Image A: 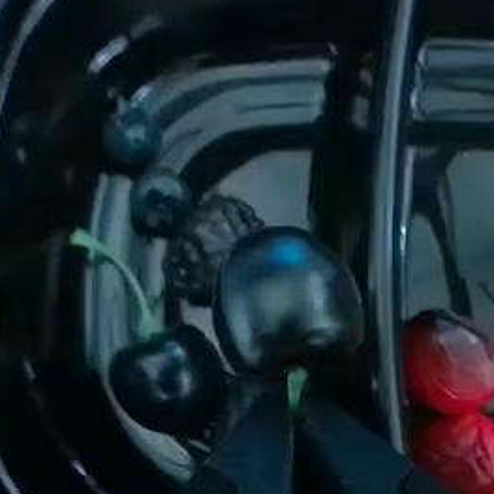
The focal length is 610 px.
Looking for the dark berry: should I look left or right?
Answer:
Left.
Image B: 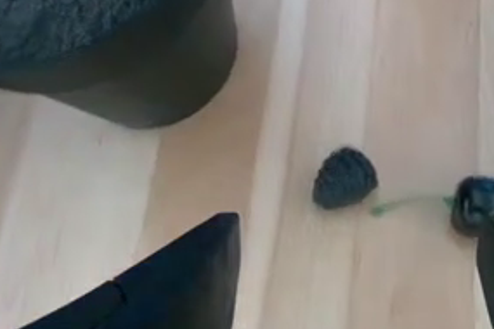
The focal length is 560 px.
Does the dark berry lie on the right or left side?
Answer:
Right.
